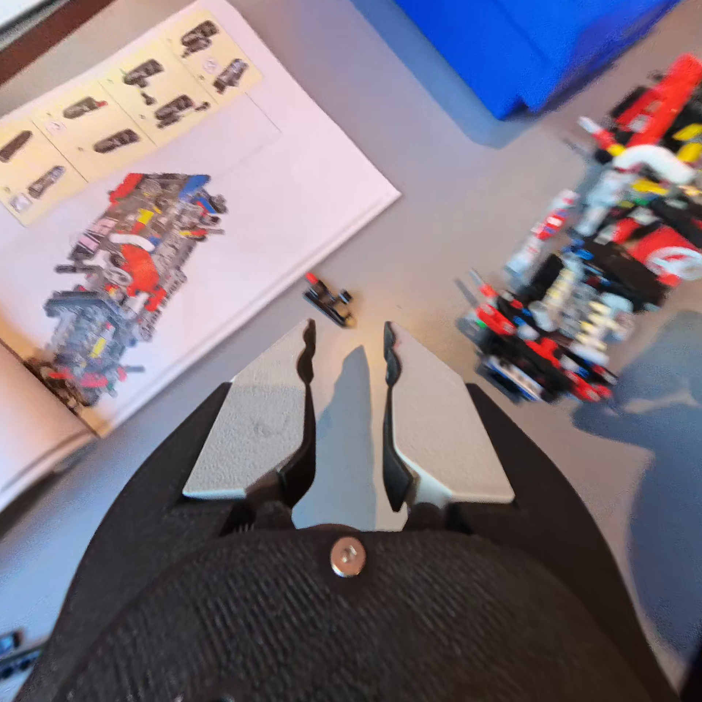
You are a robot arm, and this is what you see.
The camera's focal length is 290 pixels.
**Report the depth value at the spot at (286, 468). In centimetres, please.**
7

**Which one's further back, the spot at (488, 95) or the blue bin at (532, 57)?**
spot at (488, 95)

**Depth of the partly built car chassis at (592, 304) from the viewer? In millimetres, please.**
184

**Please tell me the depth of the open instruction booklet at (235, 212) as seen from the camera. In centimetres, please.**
19

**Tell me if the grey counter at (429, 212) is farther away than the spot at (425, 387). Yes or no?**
yes

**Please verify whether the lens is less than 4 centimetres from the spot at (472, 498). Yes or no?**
no

